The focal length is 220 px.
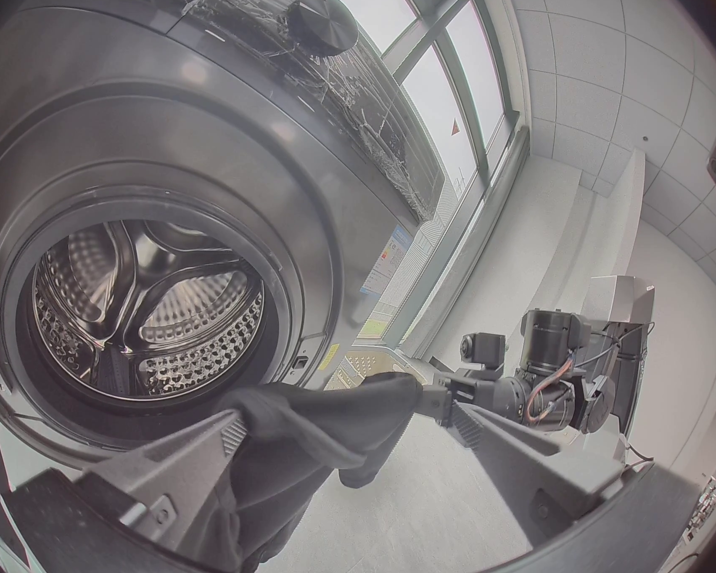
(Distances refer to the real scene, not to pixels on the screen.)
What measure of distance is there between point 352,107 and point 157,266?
0.429m

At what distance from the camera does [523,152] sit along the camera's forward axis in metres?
1.812

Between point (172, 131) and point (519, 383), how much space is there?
1.122 ft

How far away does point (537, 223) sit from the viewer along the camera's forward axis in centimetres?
182.0

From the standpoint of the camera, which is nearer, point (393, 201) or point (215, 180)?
point (215, 180)

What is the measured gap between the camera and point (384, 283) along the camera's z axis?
0.358 meters

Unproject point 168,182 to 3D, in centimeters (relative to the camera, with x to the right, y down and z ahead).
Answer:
(-13.3, -7.6, 11.5)

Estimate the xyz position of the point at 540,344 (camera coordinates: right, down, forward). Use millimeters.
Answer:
(171, 52, 165)

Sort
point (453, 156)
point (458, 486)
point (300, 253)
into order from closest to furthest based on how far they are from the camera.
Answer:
point (300, 253) < point (458, 486) < point (453, 156)

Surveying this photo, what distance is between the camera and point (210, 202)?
0.143 metres

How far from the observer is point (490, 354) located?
0.180m

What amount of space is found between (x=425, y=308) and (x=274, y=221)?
205.6cm

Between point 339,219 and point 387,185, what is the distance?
7.6cm

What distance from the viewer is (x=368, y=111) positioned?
179 millimetres

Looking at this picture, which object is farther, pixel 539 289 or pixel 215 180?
pixel 539 289

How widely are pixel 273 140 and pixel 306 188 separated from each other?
53 millimetres

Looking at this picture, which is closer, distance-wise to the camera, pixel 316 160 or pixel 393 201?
pixel 316 160

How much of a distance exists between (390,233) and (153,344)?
58.4 centimetres

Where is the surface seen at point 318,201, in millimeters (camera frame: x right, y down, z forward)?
(-38, -83, 204)

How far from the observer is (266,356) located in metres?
0.280

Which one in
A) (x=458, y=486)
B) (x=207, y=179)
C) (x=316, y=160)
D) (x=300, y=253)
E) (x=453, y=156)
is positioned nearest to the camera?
(x=207, y=179)

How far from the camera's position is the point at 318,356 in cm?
33.1

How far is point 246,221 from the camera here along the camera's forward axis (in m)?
0.171
